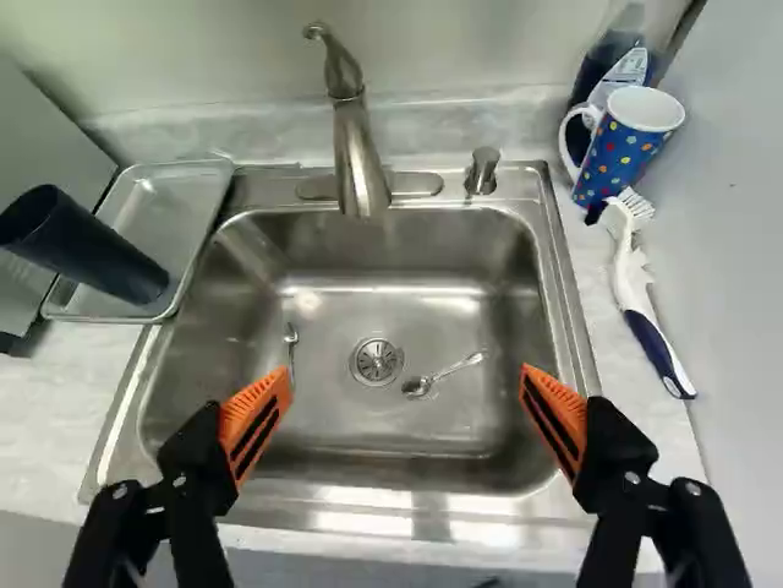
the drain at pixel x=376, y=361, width ~4.2 inches
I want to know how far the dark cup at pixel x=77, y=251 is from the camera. ~13.4 inches
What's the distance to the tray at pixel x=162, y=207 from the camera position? ~21.3 inches
